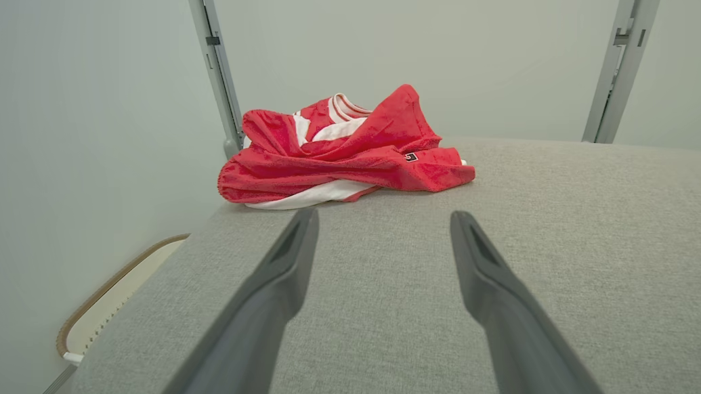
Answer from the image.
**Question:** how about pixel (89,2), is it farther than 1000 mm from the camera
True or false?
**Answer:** false

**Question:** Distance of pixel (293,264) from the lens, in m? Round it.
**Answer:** 0.08 m

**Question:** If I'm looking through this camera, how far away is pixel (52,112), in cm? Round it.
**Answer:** 52 cm

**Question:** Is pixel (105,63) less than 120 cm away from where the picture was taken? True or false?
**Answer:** true

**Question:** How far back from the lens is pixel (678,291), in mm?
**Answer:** 227 mm

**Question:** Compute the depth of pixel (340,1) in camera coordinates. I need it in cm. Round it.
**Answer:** 80 cm

